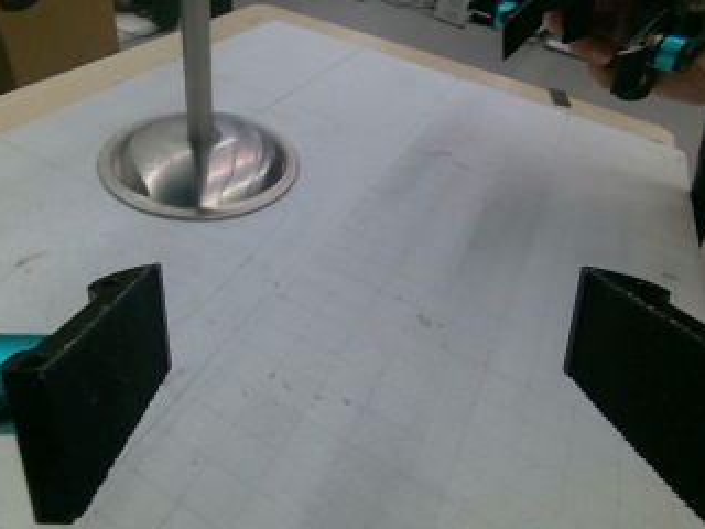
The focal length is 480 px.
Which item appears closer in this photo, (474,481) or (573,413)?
(474,481)

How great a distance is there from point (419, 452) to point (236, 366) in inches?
3.78

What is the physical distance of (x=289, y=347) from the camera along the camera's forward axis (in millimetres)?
249

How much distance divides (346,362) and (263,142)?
21.5 cm

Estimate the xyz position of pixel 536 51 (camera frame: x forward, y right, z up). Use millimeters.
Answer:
(2795, 1048, 1218)

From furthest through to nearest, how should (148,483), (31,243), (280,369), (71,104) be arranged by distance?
(71,104) > (31,243) > (280,369) > (148,483)

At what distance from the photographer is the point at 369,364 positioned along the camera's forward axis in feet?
0.82

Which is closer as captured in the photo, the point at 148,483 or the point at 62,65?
the point at 148,483

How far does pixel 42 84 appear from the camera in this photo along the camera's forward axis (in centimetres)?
43.7

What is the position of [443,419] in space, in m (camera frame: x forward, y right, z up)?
(0.235, 0.044, -0.075)

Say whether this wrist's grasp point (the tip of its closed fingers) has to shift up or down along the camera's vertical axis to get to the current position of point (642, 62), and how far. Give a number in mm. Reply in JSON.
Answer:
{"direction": "up", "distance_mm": 111}

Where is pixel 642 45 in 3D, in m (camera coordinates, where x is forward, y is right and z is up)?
(0.254, 0.148, 0.113)

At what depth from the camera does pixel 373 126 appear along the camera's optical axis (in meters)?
0.45

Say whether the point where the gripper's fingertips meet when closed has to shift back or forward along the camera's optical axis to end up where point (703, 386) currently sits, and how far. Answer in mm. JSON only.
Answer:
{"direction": "back", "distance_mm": 43}

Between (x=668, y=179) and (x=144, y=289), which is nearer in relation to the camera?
(x=144, y=289)

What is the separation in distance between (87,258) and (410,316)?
0.632 feet

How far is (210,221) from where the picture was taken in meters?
0.31

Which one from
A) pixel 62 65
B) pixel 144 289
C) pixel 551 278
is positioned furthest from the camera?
pixel 62 65

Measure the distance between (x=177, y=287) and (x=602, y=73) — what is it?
33.9 centimetres

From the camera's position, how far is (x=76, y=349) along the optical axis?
0.06 metres

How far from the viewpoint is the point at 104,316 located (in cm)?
7.2

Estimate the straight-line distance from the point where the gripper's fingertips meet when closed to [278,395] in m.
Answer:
0.13

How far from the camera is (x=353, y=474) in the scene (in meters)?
0.21

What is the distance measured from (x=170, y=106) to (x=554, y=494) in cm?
39.9

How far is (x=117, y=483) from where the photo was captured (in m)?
0.18

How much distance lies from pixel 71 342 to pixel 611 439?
25.7 centimetres

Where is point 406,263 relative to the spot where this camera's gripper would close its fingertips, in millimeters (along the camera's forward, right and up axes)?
(202, 32, 7)
